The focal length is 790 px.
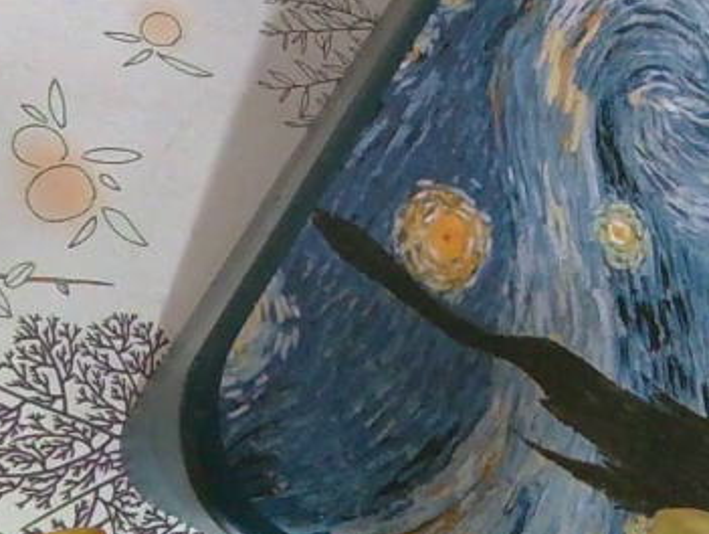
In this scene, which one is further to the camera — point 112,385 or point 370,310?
point 112,385

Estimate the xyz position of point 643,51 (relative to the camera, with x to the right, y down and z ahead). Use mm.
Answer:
(52, -39, 141)

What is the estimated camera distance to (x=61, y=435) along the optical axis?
0.461 ft

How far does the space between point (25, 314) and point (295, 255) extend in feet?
0.21

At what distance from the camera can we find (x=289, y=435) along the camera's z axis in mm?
101

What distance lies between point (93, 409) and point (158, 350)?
1.6cm

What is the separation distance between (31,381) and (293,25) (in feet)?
0.32

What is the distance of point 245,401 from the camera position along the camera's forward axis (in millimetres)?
99

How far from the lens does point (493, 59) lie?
0.413 ft

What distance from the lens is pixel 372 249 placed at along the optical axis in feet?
0.37

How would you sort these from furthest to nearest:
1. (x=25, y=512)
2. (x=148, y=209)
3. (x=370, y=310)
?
(x=148, y=209)
(x=25, y=512)
(x=370, y=310)

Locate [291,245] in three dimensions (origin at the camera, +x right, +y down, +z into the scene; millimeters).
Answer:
(-8, -3, 107)

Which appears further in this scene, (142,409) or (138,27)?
(138,27)

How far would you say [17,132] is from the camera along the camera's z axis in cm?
15.1

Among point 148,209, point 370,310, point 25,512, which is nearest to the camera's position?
point 370,310

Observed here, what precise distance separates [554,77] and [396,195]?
0.122 ft

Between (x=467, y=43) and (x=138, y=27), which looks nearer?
(x=467, y=43)

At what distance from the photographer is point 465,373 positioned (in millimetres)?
114

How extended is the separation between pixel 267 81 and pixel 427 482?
0.334 feet

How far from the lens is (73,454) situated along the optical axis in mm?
141

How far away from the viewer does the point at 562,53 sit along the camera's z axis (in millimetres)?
133

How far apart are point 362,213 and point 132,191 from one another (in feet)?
0.21

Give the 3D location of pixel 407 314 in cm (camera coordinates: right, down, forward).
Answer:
(0.7, 0.7, 11.2)
